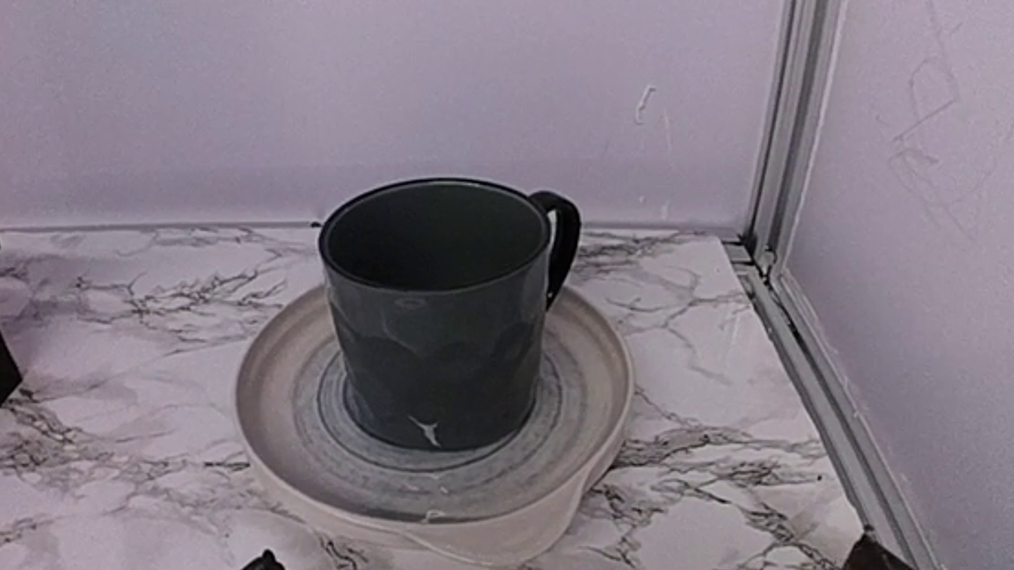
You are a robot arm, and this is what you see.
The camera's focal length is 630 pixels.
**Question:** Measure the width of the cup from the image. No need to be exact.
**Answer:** That'd be about 3 inches.

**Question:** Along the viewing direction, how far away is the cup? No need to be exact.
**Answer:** Roughly 9 inches.

